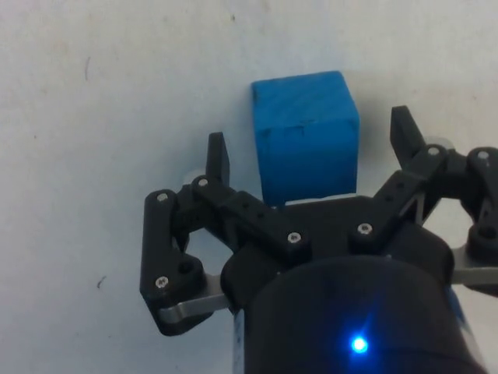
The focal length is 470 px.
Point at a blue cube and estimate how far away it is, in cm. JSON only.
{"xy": [306, 118], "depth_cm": 21.8}
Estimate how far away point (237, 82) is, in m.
0.255
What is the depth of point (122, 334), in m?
0.396
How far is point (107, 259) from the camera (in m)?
0.339
